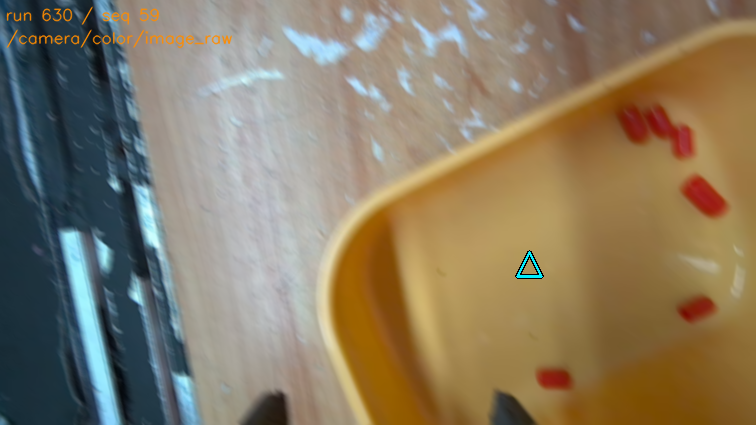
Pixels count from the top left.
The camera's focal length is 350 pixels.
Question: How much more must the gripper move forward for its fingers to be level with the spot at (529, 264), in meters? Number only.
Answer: 0.118

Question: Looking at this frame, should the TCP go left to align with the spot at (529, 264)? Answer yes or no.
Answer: No.

